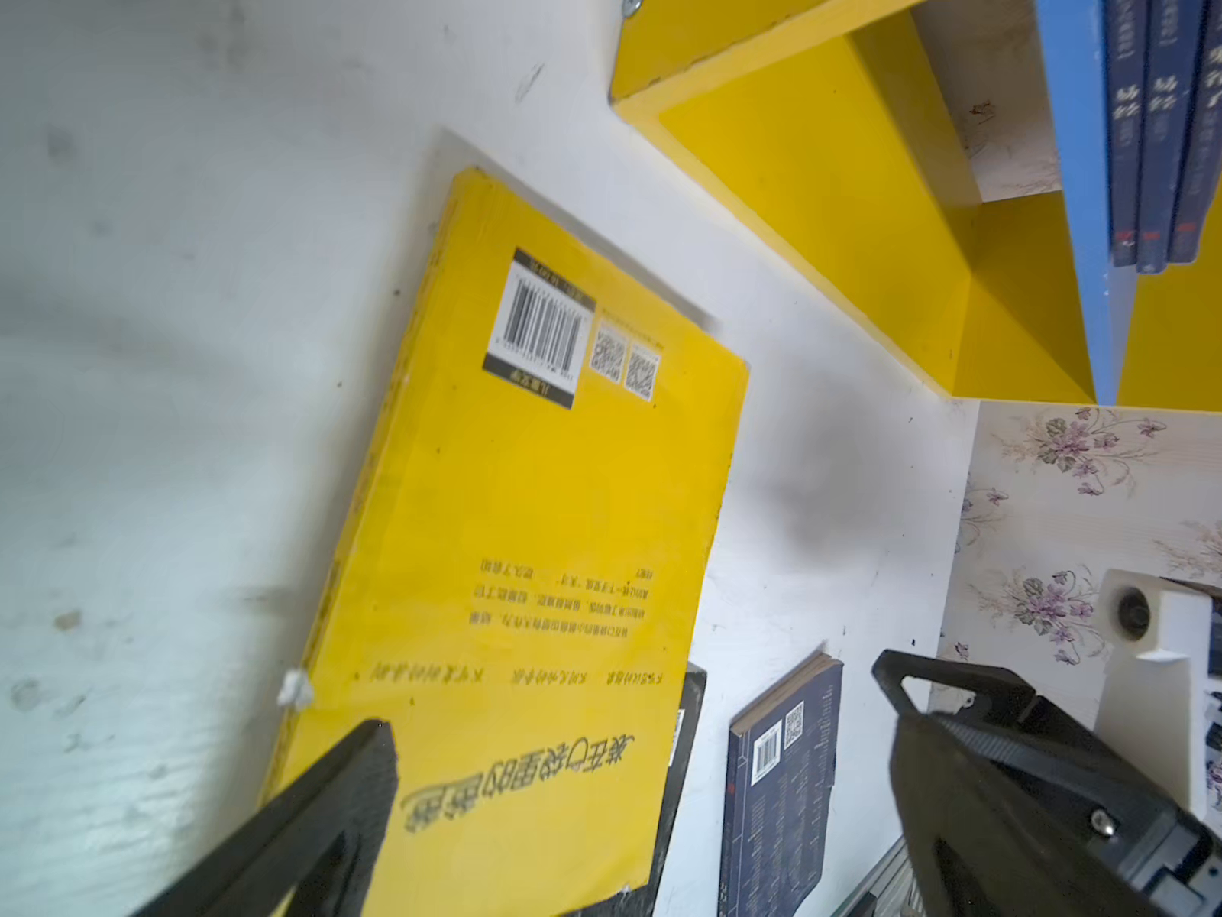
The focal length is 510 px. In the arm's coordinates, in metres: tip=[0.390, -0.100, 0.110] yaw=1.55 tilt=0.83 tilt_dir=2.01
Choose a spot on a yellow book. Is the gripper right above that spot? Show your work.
Yellow book: pixel (503, 632)
Where the gripper would land: (445, 608)
Offset right in the image ≈ 0.017 m
Offset up in the image ≈ -0.013 m
Image right, in the arm's axes = (cos(yaw), sin(yaw)) = (cos(1.55), sin(1.55)) = (0.021, 1.000)
Image up, in the arm's axes = (-sin(yaw), cos(yaw)) = (-1.000, 0.021)
Move = offset right * image right + offset up * image up = 0.017 * (0.021, 1.000) + (-0.013) * (-1.000, 0.021) = (0.013, 0.017) m
New position = tip + move = (0.390, -0.100) + (0.013, 0.017) = (0.403, -0.083) m
Distance to move = sqrt(0.013^2 + 0.017^2) = 0.021 m
Lined up (within 0.02 m)? 0.021 >= 0.02, so no
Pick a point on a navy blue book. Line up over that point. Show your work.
Navy blue book: pixel (783, 730)
Where the gripper would land: (445, 608)
Offset right in the image ≈ 0.238 m
Offset up in the image ≈ -0.161 m
Image right, in the arm's axes = (cos(yaw), sin(yaw)) = (cos(1.55), sin(1.55)) = (0.021, 1.000)
Image up, in the arm's axes = (-sin(yaw), cos(yaw)) = (-1.000, 0.021)
Move = offset right * image right + offset up * image up = 0.238 * (0.021, 1.000) + (-0.161) * (-1.000, 0.021) = (0.166, 0.235) m
New position = tip + move = (0.390, -0.100) + (0.166, 0.235) = (0.556, 0.135) m
Distance to move = sqrt(0.166^2 + 0.235^2) = 0.288 m
Already lined up (within 0.02 m)? 0.288 >= 0.02, so no
